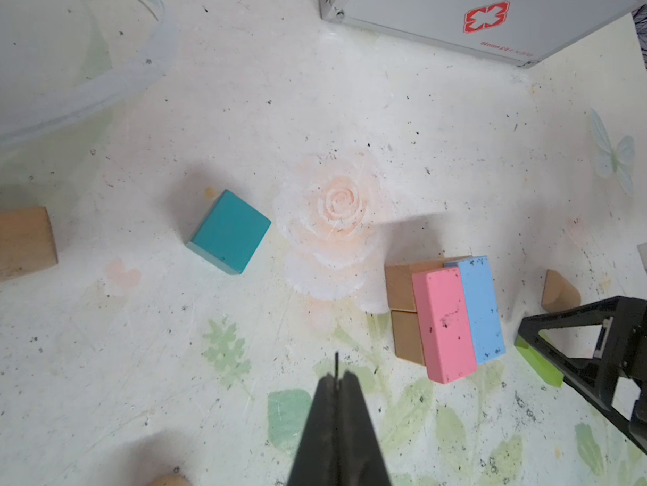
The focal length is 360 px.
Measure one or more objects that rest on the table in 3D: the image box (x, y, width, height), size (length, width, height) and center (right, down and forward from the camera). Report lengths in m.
- brown wooden block: [392, 310, 34, 56]; [0.030, 0.005, 0.025]; [0.054, 0.055, 0.248] m
- brown wooden block: [385, 256, 85, 57]; [0.043, 0.022, 0.030]; [0.058, 0.018, 0.250] m

